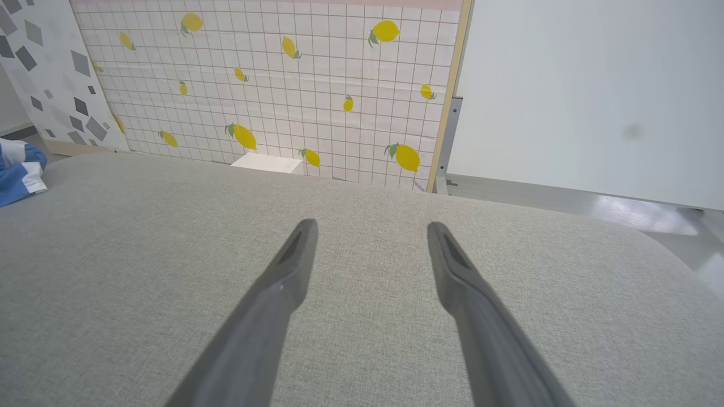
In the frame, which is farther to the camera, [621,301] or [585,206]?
[585,206]

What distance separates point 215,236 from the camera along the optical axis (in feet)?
1.055

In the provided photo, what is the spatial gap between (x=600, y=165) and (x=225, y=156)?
138.0cm

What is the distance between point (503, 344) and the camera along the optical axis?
0.062m

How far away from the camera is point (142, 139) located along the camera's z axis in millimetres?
1112

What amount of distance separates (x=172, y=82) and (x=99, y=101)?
382 mm

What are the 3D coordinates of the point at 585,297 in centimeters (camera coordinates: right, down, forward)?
(22.7, 9.6, 27.8)

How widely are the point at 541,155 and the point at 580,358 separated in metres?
0.962

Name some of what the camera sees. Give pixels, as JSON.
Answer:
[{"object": "garment", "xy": [17, 172]}]

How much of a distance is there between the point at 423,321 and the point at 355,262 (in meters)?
0.091

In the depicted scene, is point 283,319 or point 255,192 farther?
point 255,192

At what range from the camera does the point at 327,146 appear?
3.161ft

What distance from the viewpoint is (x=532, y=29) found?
81.3 centimetres

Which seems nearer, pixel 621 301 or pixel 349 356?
pixel 349 356

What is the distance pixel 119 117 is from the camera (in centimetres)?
107.5

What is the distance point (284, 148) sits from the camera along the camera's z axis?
1002 mm

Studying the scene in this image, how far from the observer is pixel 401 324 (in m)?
0.242

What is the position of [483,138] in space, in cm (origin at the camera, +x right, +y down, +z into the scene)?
(44.3, -23.4, 101.5)
